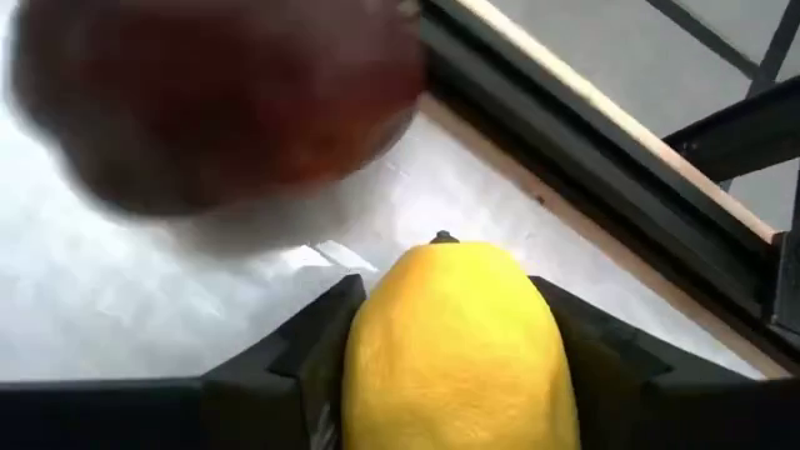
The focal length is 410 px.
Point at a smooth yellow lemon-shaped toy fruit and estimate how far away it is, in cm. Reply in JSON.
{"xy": [456, 386], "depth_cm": 6.9}
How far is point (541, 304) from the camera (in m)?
0.08
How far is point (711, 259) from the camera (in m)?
0.12
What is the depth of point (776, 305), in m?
0.12
